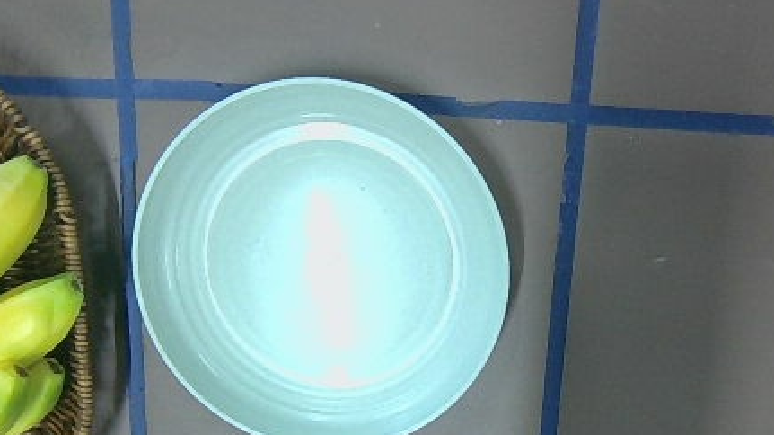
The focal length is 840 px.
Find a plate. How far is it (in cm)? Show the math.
Location: (322, 247)
Endpoints: (133, 264), (507, 264)
Span in pixels = 507 - 133 = 374 px
Real span ≈ 19.4 cm
Distance from the camera = focal length · real span / span in pixels = 840 · 19.4 / 374 = 43.6 cm
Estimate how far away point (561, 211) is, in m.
0.444
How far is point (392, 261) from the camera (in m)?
0.448
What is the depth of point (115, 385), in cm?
48.3
